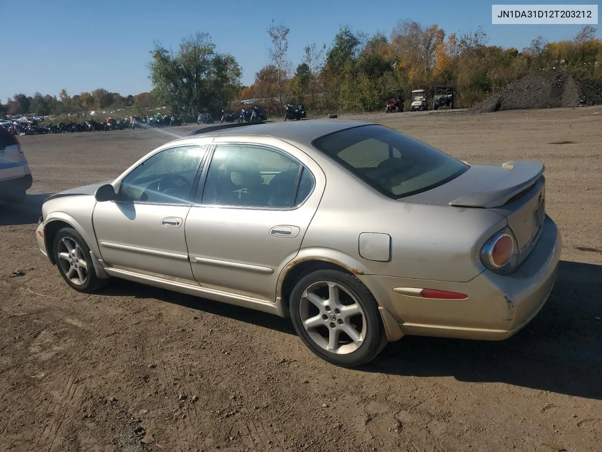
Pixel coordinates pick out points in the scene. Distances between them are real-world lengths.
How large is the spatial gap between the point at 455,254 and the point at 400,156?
1226mm

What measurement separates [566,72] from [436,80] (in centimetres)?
1358

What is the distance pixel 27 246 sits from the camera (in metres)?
7.00

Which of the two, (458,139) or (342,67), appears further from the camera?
(342,67)

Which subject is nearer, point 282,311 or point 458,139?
point 282,311

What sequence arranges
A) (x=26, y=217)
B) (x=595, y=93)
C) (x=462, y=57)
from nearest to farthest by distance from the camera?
1. (x=26, y=217)
2. (x=595, y=93)
3. (x=462, y=57)

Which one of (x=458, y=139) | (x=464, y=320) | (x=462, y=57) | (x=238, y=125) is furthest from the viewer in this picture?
(x=462, y=57)

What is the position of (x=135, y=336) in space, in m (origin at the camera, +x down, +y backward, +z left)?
(0.91, -4.07, 1.37)

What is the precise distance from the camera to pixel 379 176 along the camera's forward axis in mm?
3334

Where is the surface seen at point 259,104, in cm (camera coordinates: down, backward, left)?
(-1388, -5641, 472)

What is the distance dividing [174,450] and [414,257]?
1.71m

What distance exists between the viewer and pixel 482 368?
10.4ft

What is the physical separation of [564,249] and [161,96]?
58.9 metres

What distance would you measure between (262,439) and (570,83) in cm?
3565

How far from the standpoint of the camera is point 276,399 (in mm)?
3078

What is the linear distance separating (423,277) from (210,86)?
6031 cm

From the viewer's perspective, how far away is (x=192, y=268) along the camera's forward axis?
397 centimetres

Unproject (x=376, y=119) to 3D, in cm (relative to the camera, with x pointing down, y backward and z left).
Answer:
(-715, -3303, -504)

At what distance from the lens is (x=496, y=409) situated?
9.06ft

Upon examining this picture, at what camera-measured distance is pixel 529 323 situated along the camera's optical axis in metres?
3.61

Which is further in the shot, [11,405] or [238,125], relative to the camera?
[238,125]

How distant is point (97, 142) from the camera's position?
31.6 meters

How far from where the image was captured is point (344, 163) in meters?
3.38
